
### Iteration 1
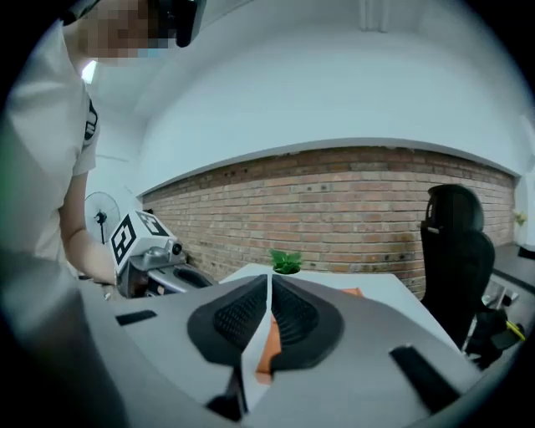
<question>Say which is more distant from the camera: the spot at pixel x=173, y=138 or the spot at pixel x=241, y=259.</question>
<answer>The spot at pixel x=173, y=138.</answer>
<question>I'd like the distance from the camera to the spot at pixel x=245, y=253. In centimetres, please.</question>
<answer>Around 92.4cm.</answer>

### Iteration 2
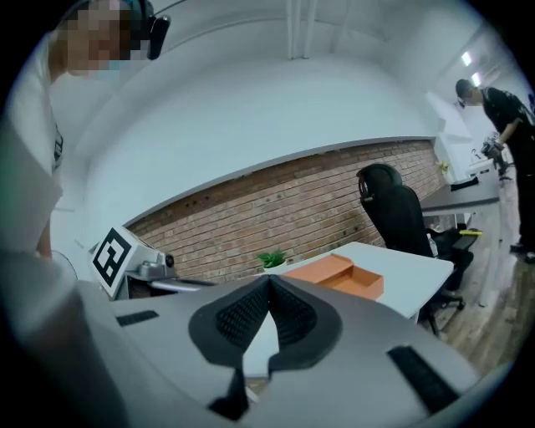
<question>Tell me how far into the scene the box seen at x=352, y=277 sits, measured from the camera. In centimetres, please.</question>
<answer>Around 36.4cm.</answer>
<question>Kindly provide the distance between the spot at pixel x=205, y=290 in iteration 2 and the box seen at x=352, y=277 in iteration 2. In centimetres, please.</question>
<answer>Around 47.1cm.</answer>
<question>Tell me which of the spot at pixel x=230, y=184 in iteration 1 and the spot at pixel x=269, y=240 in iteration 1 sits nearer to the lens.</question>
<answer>The spot at pixel x=269, y=240 in iteration 1.</answer>
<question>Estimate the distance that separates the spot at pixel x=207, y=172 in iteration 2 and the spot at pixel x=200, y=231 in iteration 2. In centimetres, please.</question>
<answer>Around 46.3cm.</answer>
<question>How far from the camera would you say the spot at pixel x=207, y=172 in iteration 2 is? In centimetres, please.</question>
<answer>Around 81.9cm.</answer>
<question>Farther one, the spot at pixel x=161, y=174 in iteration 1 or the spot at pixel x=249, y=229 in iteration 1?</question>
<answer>The spot at pixel x=161, y=174 in iteration 1.</answer>
